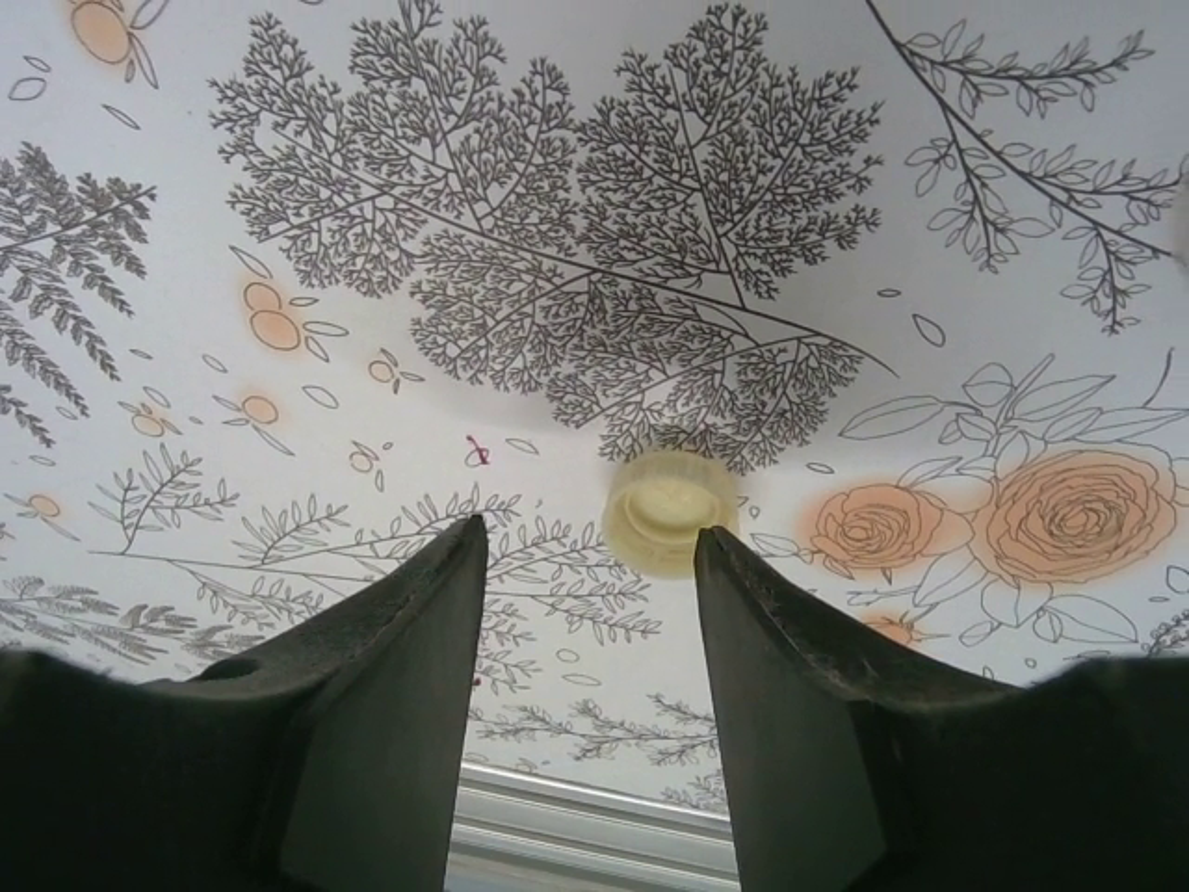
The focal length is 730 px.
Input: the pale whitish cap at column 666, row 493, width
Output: 1.2 in
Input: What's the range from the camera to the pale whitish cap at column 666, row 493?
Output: 6.5 in
